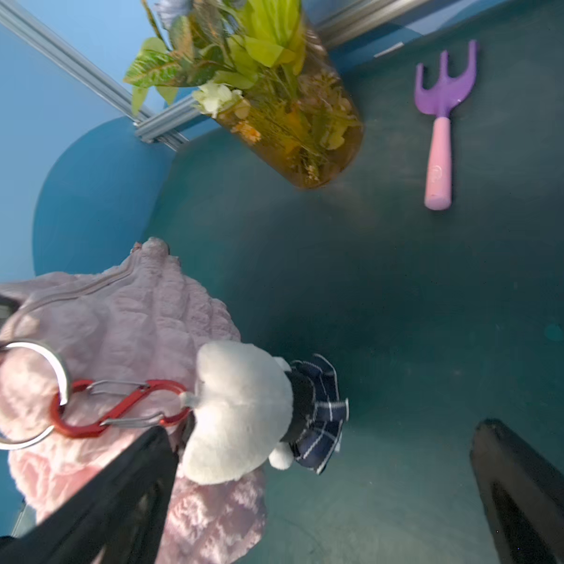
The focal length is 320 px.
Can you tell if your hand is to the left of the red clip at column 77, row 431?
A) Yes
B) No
B
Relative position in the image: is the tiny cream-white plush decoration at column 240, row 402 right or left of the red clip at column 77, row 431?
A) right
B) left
A
